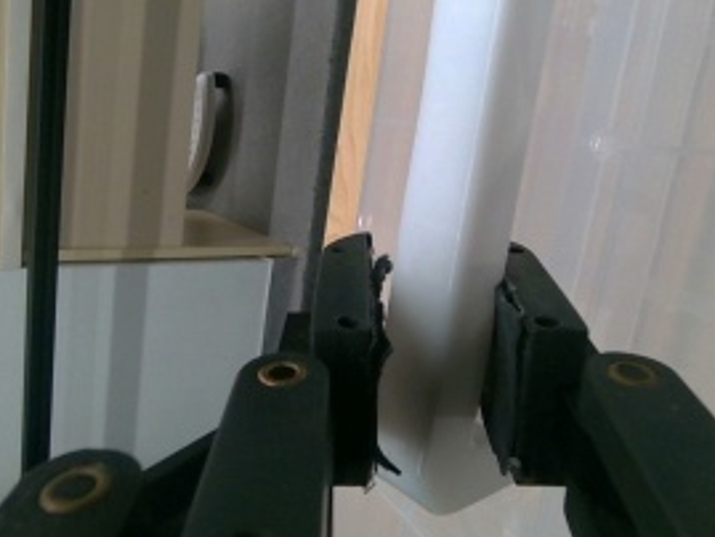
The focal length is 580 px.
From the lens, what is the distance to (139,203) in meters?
1.32

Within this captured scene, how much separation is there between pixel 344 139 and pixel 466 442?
407 mm

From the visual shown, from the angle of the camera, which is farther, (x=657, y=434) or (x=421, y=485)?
(x=421, y=485)

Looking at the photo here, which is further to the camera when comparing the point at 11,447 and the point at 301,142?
the point at 301,142

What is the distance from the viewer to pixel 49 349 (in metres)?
0.96

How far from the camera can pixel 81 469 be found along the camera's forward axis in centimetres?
6.1

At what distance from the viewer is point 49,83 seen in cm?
87.2

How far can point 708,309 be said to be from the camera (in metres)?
0.27

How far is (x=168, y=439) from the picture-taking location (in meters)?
1.48

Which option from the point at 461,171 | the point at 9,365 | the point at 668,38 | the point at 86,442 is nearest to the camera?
the point at 461,171

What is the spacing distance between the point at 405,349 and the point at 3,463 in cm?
145.2

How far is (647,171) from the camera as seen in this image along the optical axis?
287mm

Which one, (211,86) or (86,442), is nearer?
(86,442)

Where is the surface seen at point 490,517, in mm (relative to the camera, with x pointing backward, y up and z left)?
(-373, -159, -85)

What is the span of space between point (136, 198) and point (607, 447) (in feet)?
4.49

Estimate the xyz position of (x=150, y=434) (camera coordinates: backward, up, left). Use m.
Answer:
(-1.442, -0.411, 0.514)

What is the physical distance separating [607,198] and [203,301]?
125.6 centimetres

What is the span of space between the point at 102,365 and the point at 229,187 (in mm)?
725

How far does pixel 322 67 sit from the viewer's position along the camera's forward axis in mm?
1451

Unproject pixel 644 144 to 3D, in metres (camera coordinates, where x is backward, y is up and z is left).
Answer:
(-0.288, 0.063, -0.146)

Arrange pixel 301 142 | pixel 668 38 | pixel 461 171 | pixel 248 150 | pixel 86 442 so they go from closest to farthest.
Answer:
pixel 461 171
pixel 668 38
pixel 86 442
pixel 301 142
pixel 248 150

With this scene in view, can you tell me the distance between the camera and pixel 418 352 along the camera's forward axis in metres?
0.09

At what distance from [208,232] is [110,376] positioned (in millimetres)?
474
